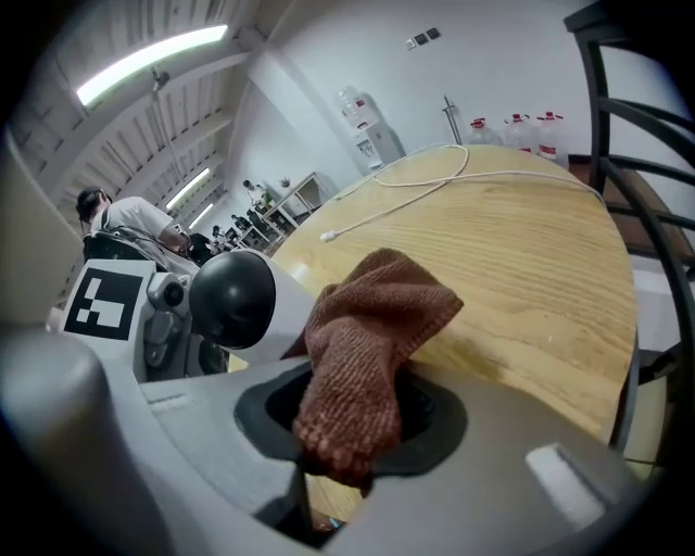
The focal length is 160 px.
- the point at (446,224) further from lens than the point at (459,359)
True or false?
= true
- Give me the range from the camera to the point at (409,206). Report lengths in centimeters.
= 22
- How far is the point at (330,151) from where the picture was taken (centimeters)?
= 207
